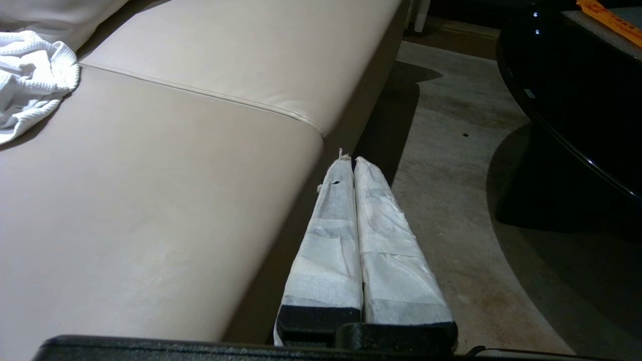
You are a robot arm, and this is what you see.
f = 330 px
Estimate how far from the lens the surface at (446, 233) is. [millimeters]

865 mm

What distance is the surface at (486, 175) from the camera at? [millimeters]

1007 mm

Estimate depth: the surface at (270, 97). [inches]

20.2 in

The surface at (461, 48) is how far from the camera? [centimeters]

152.6 cm

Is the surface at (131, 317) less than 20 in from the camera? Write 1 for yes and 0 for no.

1

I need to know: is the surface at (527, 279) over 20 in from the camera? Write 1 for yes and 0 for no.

1

